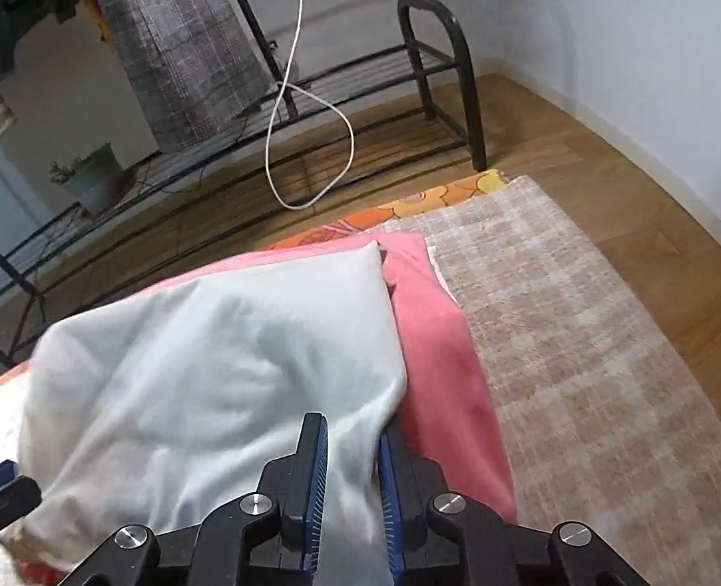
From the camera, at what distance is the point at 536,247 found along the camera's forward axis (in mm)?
265

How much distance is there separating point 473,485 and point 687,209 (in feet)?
2.692

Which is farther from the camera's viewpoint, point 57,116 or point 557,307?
point 57,116

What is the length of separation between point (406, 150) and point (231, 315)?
888 mm

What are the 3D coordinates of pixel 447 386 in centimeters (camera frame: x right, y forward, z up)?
(2.7, 12.2, -2.9)

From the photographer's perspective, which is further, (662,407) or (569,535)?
(662,407)

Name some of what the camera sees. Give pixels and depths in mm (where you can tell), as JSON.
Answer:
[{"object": "beige checked blanket", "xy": [593, 357], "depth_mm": 201}, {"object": "pink garment", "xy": [447, 357]}]

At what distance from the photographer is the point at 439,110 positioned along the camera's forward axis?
960 millimetres

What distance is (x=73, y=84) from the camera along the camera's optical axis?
0.869 metres

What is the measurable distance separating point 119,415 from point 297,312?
0.330ft

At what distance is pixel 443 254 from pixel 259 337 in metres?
0.173

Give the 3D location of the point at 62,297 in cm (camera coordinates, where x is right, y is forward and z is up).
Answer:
(-92.2, 102.5, 0.1)

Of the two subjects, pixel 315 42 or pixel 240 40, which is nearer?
pixel 240 40

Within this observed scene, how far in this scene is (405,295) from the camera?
0.470 ft

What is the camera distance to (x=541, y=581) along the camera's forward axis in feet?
0.194

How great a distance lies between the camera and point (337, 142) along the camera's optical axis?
108.6 cm

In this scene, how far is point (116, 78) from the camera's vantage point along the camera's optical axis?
0.911 meters

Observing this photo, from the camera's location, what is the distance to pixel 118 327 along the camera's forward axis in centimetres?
19.0
